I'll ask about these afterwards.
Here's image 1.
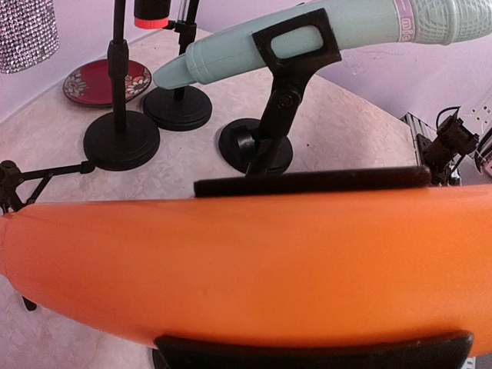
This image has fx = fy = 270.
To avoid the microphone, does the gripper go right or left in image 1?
Right
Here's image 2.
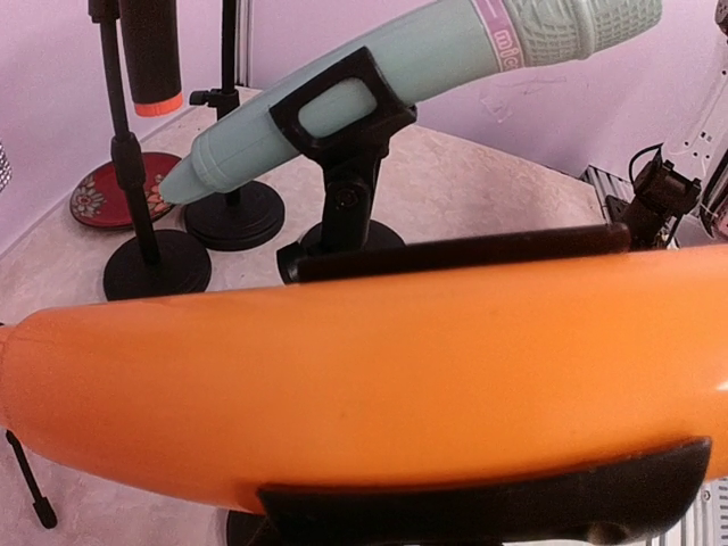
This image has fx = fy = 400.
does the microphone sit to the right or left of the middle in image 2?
Left
